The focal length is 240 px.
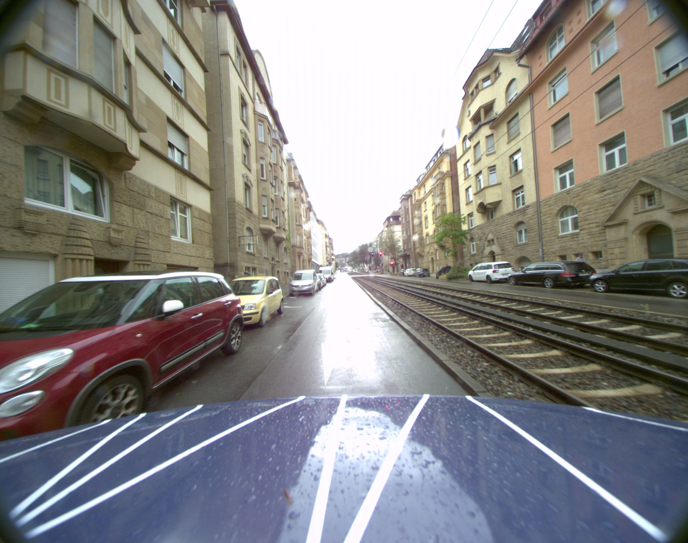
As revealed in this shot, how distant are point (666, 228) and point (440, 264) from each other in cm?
2876

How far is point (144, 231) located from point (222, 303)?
623cm

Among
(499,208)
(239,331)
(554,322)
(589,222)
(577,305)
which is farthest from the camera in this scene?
(499,208)

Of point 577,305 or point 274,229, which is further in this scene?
point 274,229

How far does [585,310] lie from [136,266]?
14.4 meters

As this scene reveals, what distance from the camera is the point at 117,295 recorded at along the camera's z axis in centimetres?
292

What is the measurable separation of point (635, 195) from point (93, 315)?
73.0ft

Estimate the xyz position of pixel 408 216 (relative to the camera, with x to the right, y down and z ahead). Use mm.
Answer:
(15100, -13787, 58014)

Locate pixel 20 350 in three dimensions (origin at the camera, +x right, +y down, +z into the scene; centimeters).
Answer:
(-297, 70, 221)

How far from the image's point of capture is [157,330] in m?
2.89

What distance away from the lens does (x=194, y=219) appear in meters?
11.2

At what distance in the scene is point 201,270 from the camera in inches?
452

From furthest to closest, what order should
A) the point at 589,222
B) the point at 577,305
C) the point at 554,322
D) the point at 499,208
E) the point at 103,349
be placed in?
1. the point at 499,208
2. the point at 589,222
3. the point at 577,305
4. the point at 554,322
5. the point at 103,349

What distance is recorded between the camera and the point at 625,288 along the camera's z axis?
32.5 ft

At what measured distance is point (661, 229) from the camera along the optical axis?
41.7ft

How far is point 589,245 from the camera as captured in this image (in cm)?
1588

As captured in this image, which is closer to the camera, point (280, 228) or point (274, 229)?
point (274, 229)

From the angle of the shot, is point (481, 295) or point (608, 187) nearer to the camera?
point (481, 295)

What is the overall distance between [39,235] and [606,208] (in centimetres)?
2481

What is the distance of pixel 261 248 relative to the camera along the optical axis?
2007 centimetres

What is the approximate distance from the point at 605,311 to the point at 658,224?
34.7 ft

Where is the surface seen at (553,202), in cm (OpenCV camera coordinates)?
(1587, -549, 1839)

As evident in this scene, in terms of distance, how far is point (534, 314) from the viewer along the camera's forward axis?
26.7 feet
